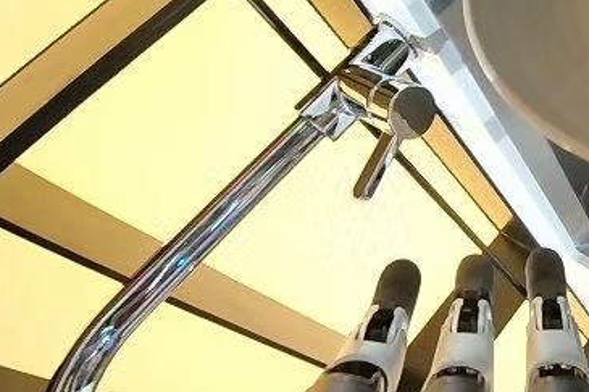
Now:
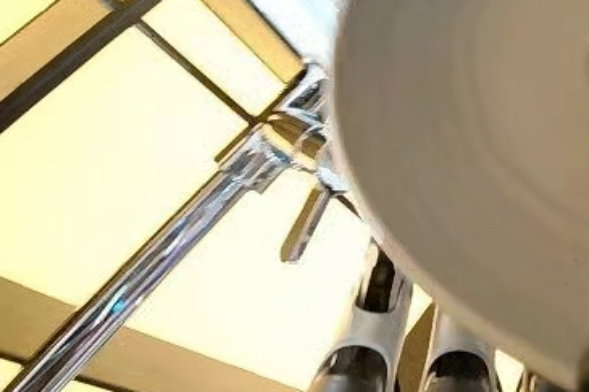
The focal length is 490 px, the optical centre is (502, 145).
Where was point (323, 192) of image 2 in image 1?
[393, 137]
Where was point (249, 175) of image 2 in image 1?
[324, 123]
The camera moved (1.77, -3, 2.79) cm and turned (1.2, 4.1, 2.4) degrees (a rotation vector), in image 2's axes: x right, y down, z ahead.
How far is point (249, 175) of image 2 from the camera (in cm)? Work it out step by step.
Match in image 1: (324, 123)
Lens distortion: small
Corrected for the turn = (324, 123) rotated by (-1.2, -4.1, -2.4) degrees = (283, 141)
Shift in x = 283 − 249 = 34 px
Pixels from centre = 283 − 502 = -219 px
Depth = (focal length × move right − pixels from centre × move ahead) ÷ shift = (490 × 1.77 − (-219) × 2.79) ÷ 34 = (867.3 − (-611.01)) ÷ 34 = 1478.31 ÷ 34 = 43.5 cm
